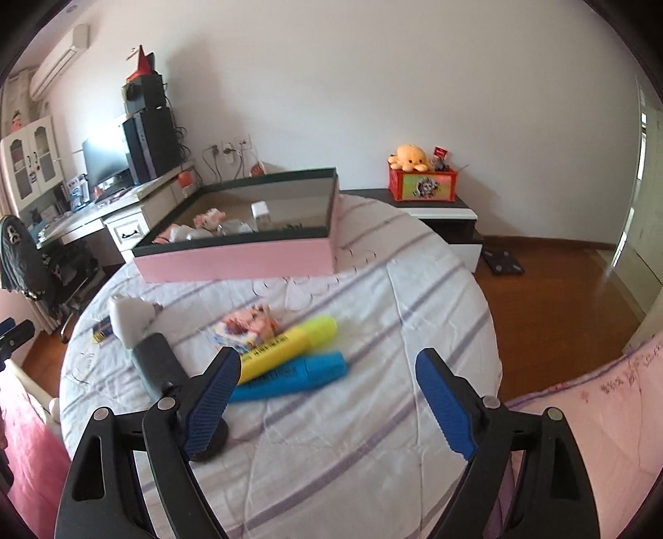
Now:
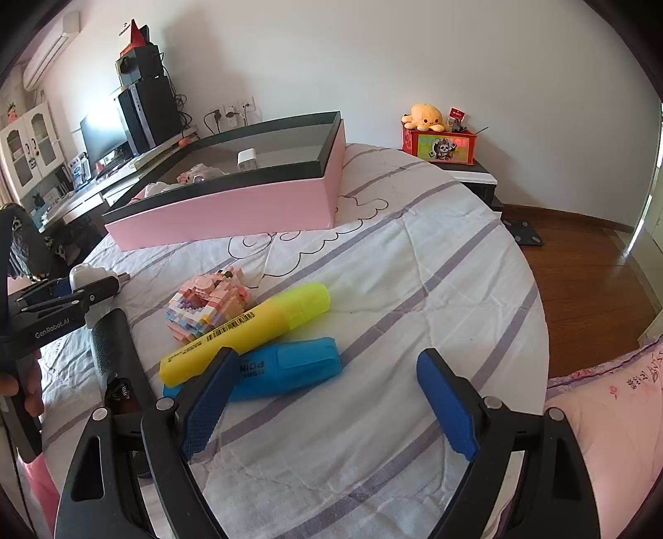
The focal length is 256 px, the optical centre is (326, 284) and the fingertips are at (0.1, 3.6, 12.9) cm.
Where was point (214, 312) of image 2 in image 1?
[256, 337]
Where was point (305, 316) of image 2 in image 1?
[321, 339]
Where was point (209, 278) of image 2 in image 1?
[247, 312]
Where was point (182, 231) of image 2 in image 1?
[206, 271]
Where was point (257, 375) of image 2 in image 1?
[291, 377]
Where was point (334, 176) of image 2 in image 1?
[334, 232]
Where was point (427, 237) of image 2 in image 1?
[404, 281]
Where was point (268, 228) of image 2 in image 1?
[282, 273]
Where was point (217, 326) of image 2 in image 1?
[259, 346]
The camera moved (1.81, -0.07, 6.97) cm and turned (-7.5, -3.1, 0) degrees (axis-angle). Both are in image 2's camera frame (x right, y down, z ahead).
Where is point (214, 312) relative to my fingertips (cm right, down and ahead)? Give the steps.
Match in image 1: (256, 337)
Lens distortion: small
Corrected for the turn = (256, 337) rotated by (7.5, 3.1, 0) degrees = (272, 302)
Disparity in x = 272 - 214 = 58 px
Pixels from centre = 272 - 326 = -54 px
Depth = (focal length * move right - pixels from centre * move ahead) / disparity = (256 * 1.81 - (-54) * 6.97) / 58 = (463.36 - (-376.38)) / 58 = 839.74 / 58 = 14.5 cm
Right of the camera: about -6.8 cm
Down from the camera: about 1.7 cm
Offset = (right, down, depth) - fingertips = (-6.8, 1.7, 14.5) - (0.1, 3.6, 12.9) = (-6.9, -1.9, 1.6) cm
Between the fingers? no
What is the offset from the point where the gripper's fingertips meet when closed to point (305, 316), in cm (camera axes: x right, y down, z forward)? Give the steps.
Match in image 1: (321, 339)
Lens distortion: small
Corrected for the turn = (321, 339) rotated by (7.5, 3.1, 0) degrees = (335, 305)
Disparity in x = 335 - 305 = 30 px
Pixels from centre = 335 - 326 = 9 px
Depth = (focal length * move right - pixels from centre * move ahead) / disparity = (256 * 1.81 - 9 * 6.97) / 30 = (463.36 - 62.73) / 30 = 400.63 / 30 = 13.4 cm
Right of the camera = (x - centre x) * depth / focal length = (305 - 326) * 13.4 / 256 = -1.1 cm
Down from the camera = (y - centre y) * depth / focal length = (316 - 284) * 13.4 / 256 = 1.7 cm
Offset = (right, down, depth) - fingertips = (-1.1, 1.7, 13.4) - (0.1, 3.6, 12.9) = (-1.2, -1.9, 0.5) cm
Between the fingers? maybe
